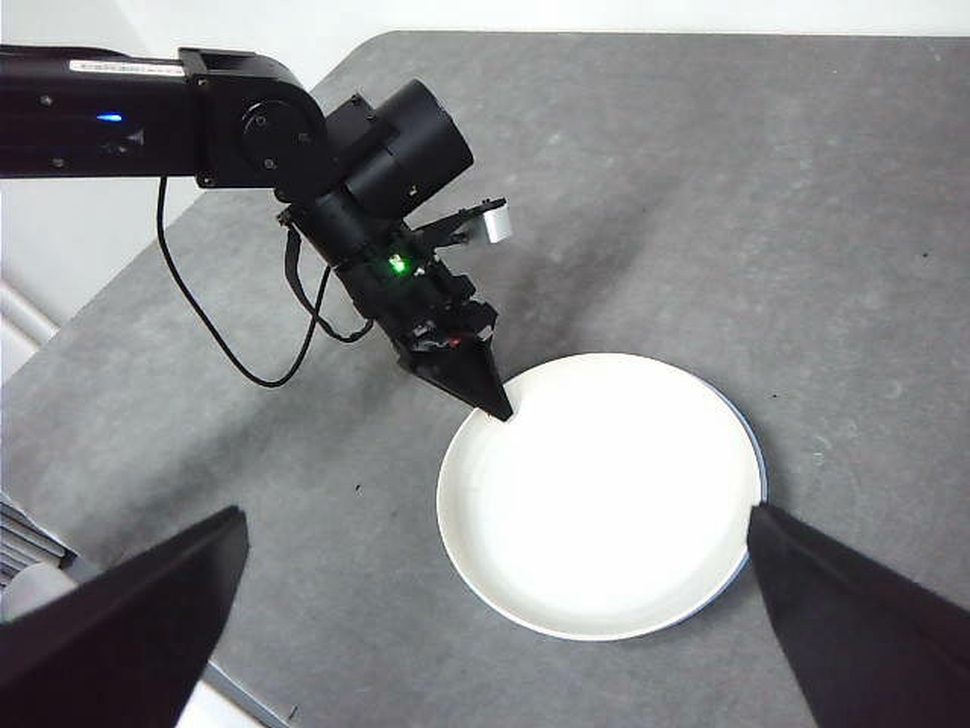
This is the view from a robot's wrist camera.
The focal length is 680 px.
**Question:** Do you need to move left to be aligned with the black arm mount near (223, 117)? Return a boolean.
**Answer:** true

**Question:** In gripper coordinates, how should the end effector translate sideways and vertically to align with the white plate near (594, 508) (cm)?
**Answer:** 6.4 centimeters right; 18.0 centimeters down

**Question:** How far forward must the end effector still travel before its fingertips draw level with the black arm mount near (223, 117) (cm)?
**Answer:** approximately 26.1 centimeters

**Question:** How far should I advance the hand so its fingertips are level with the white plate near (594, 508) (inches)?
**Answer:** approximately 10.9 inches

